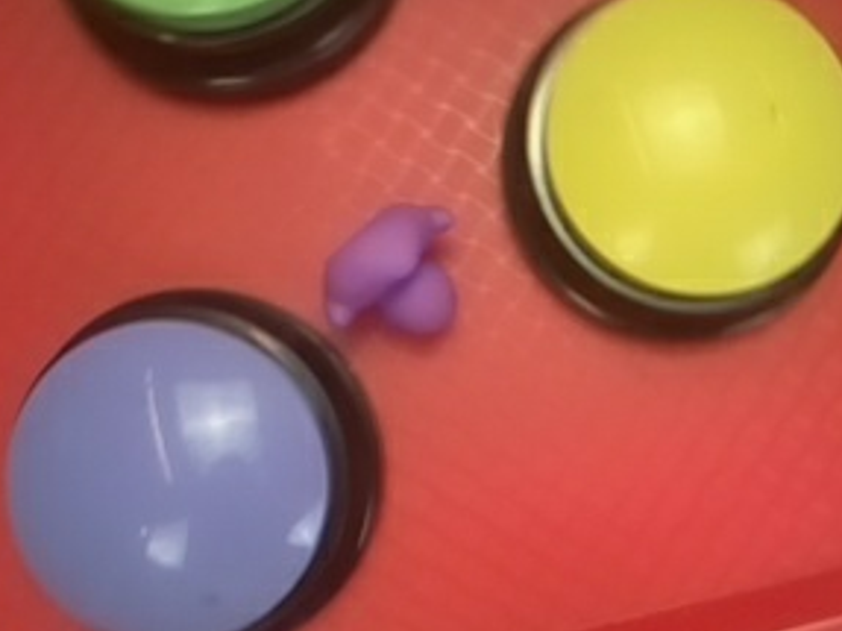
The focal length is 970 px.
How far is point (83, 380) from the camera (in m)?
0.208
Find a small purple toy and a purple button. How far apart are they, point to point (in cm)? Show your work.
Small purple toy: at (385, 271), depth ≈ 21.0 cm
Purple button: at (189, 500), depth ≈ 20.6 cm
Difference in the image plane ≈ 6.5 cm
Depth difference = 21.0 - 20.6 = 0.4 cm
Total distance = √(difference in the image plane² + depth difference²) = √(6.5² + 0.4²) = 6.5 cm
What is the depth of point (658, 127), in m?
0.209
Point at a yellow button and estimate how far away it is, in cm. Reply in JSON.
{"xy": [699, 110], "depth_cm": 20.9}
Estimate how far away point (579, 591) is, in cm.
24.2
